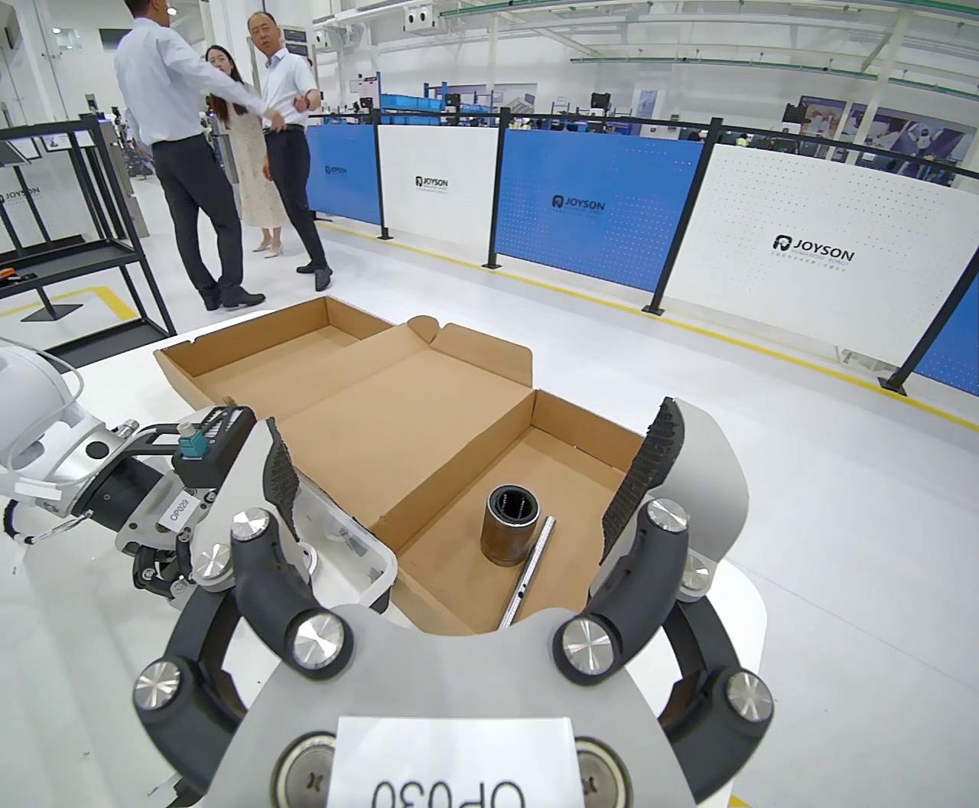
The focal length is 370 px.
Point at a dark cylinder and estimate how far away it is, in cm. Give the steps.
Pixel: (509, 527)
Opposite edges: (503, 566), (516, 485)
Apparent size = sqrt((516 - 503)**2 + (566 - 485)**2) = 82 px
Physical size ~ 8.2 cm
Distance from the camera = focal length * physical size / apparent size = 370 * 8.2 / 82 = 37.0 cm
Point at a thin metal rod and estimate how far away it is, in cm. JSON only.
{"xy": [528, 570], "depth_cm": 36.3}
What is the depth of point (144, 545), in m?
0.294
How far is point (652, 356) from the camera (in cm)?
207.9
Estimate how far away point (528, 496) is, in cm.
36.3
